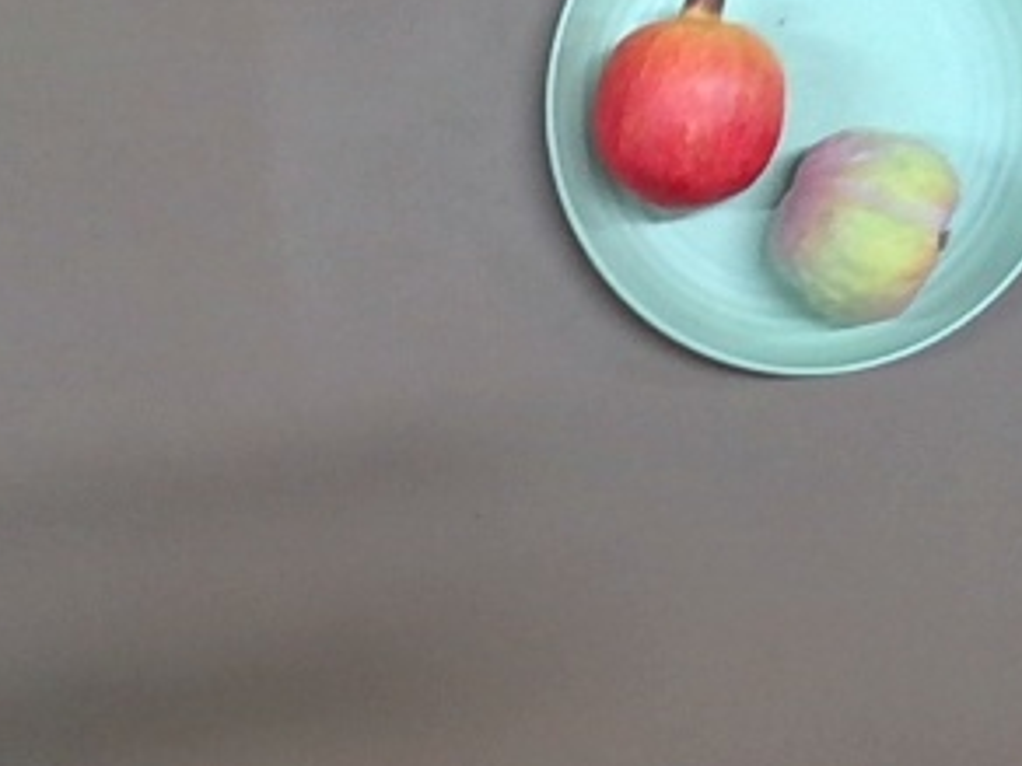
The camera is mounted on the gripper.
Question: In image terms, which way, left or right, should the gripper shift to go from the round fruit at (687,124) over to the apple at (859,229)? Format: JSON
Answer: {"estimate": "right"}

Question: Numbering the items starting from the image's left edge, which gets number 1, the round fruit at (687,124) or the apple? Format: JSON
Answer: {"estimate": "the round fruit"}

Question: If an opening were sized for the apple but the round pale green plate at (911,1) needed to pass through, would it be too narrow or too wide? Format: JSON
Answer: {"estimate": "too narrow"}

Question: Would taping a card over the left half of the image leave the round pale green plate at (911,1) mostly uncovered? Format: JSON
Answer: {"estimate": "yes"}

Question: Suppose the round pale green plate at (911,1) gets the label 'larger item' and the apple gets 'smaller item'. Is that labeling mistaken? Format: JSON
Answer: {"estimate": "no"}

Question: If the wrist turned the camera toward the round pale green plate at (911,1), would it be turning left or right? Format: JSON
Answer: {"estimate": "right"}

